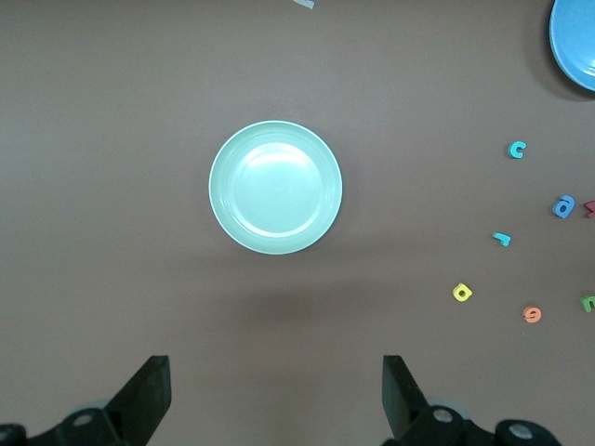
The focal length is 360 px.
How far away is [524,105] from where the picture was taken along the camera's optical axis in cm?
53.9

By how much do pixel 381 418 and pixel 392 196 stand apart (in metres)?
0.38

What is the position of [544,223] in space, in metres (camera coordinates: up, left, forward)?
(0.006, -0.386, 0.565)

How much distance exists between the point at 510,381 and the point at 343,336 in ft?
0.97

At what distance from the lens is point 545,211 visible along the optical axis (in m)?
0.56

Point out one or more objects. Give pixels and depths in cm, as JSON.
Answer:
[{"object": "green plate", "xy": [276, 186], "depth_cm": 54.8}]

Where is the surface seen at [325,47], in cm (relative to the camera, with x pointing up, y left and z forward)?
(26.4, -3.7, 52.7)

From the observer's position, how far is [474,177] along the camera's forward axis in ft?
1.82

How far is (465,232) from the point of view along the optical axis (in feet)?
1.86

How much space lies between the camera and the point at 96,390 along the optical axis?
1.986 ft

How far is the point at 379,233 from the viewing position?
567 millimetres

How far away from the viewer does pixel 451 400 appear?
608 millimetres

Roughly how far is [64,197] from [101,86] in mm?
180

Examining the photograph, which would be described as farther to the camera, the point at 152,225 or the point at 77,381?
the point at 77,381

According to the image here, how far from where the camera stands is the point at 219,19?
52.2 cm

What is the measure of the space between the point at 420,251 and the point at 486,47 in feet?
1.04

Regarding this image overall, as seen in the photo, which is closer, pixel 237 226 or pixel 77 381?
pixel 237 226

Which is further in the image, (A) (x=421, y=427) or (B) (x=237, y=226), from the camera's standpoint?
(B) (x=237, y=226)
